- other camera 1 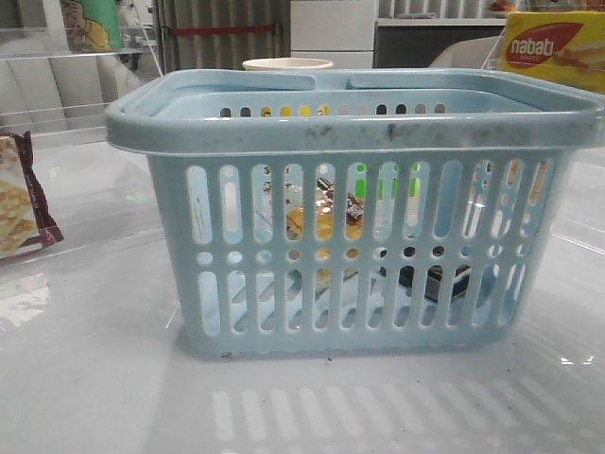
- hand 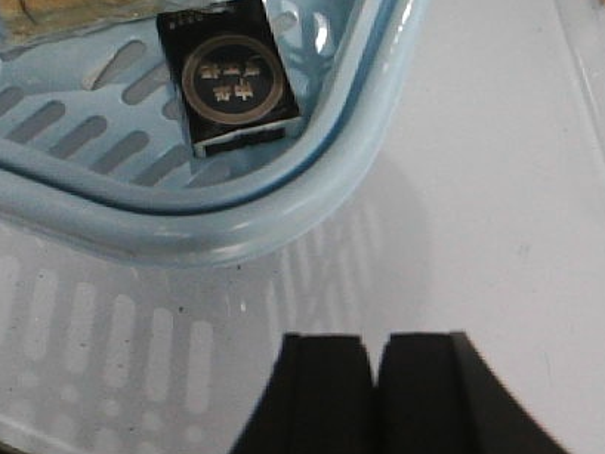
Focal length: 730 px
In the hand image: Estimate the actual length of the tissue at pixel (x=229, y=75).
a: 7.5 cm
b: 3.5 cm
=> a: 7.5 cm
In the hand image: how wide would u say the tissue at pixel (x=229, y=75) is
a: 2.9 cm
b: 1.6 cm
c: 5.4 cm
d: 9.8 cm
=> c: 5.4 cm
